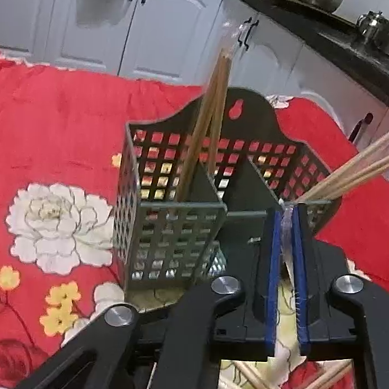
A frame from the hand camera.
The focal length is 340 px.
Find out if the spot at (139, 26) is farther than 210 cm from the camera Nope
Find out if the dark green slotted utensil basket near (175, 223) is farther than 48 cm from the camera Nope
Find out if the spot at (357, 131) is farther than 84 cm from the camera Nope
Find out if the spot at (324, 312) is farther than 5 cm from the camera Yep
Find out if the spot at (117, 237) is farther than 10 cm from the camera Yep
